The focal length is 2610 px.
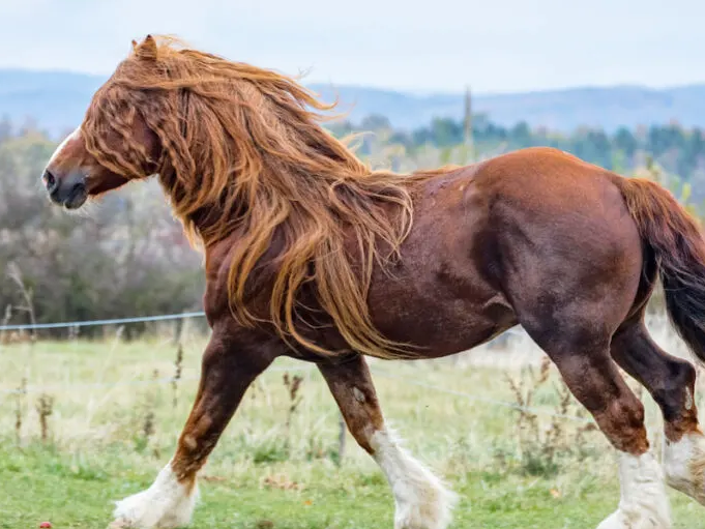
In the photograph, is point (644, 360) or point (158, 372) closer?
point (644, 360)

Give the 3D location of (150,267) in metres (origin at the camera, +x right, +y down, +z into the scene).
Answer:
(-3.42, 0.05, 44.33)

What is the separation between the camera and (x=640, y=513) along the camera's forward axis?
11.9 meters

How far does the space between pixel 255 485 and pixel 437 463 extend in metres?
1.48

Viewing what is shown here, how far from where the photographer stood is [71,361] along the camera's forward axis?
32.5 metres

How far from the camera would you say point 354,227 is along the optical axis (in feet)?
41.4

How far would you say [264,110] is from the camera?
13599mm

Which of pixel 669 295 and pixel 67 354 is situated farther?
pixel 67 354

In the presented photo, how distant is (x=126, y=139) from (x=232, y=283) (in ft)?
3.71

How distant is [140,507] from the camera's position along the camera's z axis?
12992mm

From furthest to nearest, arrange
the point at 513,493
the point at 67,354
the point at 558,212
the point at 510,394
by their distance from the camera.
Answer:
the point at 67,354
the point at 510,394
the point at 513,493
the point at 558,212

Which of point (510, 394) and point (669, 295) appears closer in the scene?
point (669, 295)

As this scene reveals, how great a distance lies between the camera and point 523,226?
39.0 ft

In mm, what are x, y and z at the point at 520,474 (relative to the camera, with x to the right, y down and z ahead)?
(1175, 1472, 18286)

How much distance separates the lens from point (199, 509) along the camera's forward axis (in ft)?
49.1

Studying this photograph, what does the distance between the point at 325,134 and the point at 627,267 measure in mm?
2350

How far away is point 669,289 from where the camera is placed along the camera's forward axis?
40.4ft

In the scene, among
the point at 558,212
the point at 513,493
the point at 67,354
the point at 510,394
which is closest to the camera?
the point at 558,212

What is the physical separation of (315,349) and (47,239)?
1182 inches

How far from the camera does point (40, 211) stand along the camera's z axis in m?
42.9

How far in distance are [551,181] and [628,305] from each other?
2.21 feet

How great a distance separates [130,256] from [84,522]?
30.9 meters

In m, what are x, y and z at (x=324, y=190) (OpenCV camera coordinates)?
(-0.14, -0.37, 13.02)
